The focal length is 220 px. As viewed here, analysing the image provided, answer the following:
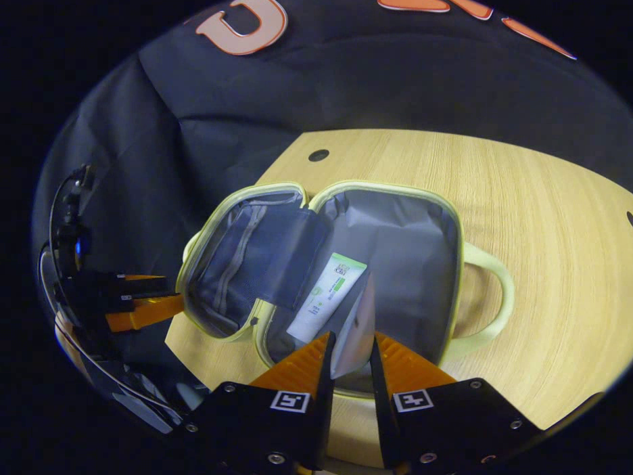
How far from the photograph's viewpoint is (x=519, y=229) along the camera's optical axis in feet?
0.80

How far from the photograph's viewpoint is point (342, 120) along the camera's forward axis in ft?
1.67

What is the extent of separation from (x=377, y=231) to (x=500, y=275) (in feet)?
0.65

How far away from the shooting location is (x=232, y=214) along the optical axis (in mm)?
423

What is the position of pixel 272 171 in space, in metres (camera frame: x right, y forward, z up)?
(-0.125, 0.565, 0.202)

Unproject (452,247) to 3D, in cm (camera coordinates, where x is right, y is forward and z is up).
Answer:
(17.7, 24.7, -1.5)

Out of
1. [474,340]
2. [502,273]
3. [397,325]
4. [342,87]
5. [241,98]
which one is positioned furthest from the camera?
[241,98]

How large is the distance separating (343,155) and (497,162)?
0.36 m

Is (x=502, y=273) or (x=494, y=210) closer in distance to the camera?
(x=502, y=273)

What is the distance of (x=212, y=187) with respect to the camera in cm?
77.3

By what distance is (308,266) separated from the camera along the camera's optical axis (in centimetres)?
30.7

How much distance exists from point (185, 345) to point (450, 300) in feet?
1.67

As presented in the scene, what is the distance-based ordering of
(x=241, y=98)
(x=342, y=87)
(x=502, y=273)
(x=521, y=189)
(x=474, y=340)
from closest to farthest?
(x=474, y=340), (x=502, y=273), (x=521, y=189), (x=342, y=87), (x=241, y=98)

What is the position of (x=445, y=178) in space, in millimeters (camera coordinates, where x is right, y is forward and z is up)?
(242, 353, 133)

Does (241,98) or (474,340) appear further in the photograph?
(241,98)

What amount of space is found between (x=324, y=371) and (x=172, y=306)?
28.7 centimetres

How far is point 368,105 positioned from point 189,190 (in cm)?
69.8

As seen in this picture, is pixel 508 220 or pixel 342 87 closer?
pixel 508 220

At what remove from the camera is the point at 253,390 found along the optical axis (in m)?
0.07

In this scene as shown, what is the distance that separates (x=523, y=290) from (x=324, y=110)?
2.037ft

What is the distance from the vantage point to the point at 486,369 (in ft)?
0.54

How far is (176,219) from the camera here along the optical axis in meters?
0.70

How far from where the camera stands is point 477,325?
8.11 inches
